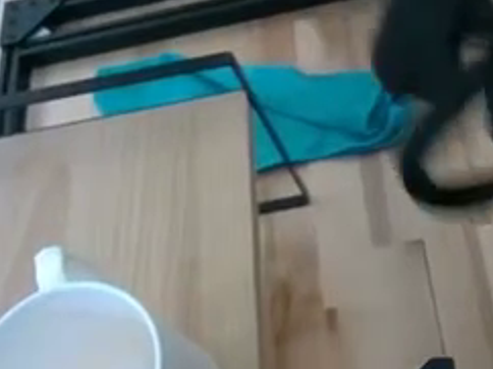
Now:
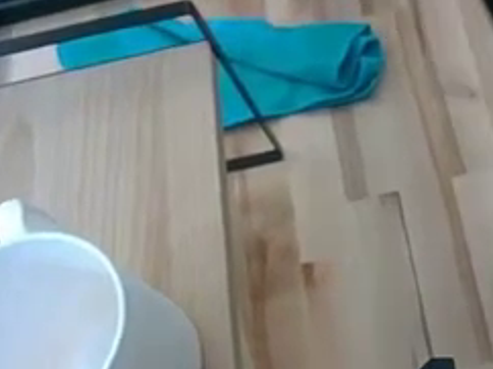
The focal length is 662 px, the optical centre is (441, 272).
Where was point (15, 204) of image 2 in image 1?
[55, 252]
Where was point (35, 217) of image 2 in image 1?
[74, 265]
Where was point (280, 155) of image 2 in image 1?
[306, 200]
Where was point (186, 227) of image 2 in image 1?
[218, 274]
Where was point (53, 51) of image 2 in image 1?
[93, 97]
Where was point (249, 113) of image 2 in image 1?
[278, 157]
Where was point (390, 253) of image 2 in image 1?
[414, 301]
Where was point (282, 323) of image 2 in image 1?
[304, 368]
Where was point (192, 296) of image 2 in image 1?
[221, 344]
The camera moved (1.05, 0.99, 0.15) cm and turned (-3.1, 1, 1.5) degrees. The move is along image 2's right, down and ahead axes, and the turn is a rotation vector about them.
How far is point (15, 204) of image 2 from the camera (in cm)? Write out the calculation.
Same point in image 1: (55, 252)
Lens distortion: too large to triangulate
Depth by eye ≈ 30.2 cm
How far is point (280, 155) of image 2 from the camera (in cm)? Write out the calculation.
Same point in image 1: (306, 200)
Lens distortion: small
Corrected for the turn = (306, 200) rotated by (3.1, -1, -1.5) degrees = (291, 167)
Disparity in y = 167 - 155 = 12 px
Pixels from centre = 167 - 272 = -105 px
Depth = (focal length · move down - pixels from centre · move ahead) / disparity = (662 · 0.99 - (-105) · 0.15) / 12 = (655.38 - (-15.75)) / 12 = 671.13 / 12 = 55.9 cm
